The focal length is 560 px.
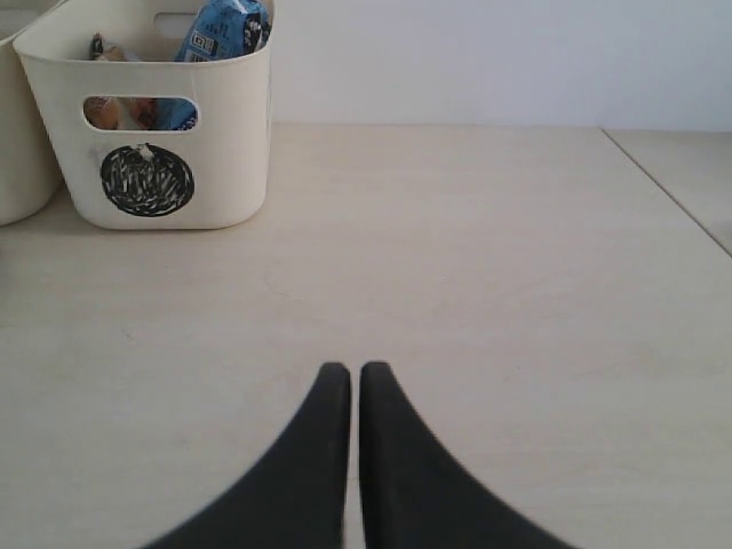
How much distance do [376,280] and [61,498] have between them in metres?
0.242

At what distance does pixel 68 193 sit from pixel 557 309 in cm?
43.1

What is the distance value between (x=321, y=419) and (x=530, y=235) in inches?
17.12

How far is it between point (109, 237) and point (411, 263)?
248 mm

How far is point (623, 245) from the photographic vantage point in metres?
0.490

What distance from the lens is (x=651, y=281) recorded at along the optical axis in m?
0.449

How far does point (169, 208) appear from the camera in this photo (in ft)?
1.485

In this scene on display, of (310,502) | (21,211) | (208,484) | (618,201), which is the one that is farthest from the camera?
(618,201)

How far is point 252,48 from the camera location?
45.4 cm

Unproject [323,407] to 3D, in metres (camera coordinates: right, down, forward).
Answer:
(-0.007, 0.026, 0.095)

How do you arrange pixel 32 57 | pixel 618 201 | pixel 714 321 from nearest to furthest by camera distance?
pixel 32 57 → pixel 714 321 → pixel 618 201

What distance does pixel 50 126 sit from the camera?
41.0cm

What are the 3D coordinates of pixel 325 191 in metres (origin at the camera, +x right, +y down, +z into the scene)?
(-0.037, -0.057, 0.541)

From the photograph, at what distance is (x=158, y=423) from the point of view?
1.051 feet

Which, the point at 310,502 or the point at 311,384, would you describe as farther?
the point at 311,384

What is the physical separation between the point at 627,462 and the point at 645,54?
0.498 metres

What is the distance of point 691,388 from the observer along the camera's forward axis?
36.0cm

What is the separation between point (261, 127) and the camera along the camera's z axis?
17.97 inches

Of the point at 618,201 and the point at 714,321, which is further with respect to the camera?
the point at 618,201

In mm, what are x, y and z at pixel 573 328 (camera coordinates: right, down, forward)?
(148, 55, 400)

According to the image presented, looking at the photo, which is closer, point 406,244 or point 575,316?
point 575,316

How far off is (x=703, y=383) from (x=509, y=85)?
0.402 m

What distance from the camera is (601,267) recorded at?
1.514 ft
